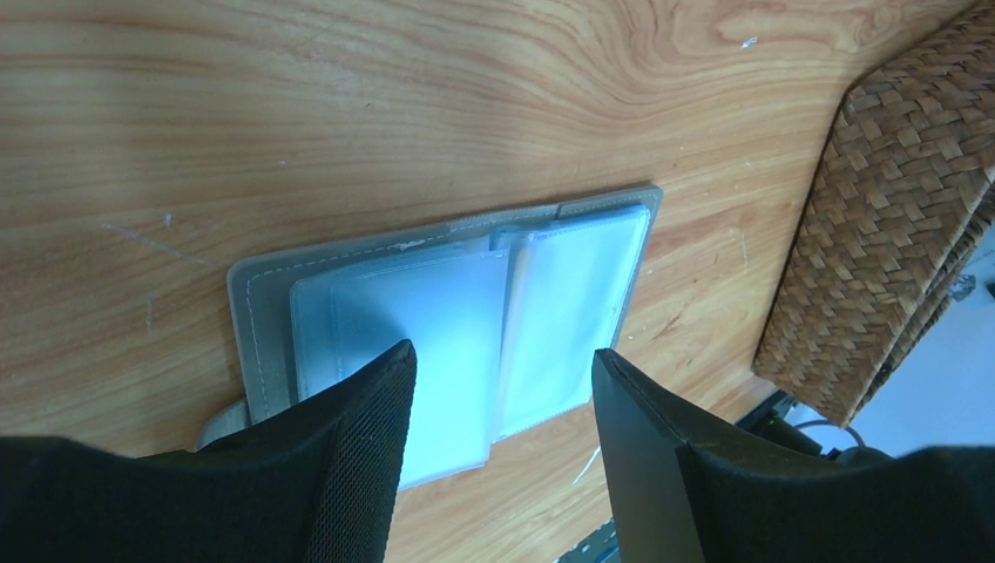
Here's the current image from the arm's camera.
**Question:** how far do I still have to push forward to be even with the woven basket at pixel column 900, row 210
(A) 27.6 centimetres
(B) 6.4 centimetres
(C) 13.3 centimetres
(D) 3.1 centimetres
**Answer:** (C)

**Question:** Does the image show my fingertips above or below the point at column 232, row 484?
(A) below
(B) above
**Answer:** (B)

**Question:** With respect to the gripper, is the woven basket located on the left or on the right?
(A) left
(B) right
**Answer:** (B)

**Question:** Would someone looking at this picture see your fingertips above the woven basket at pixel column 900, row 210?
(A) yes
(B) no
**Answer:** (B)

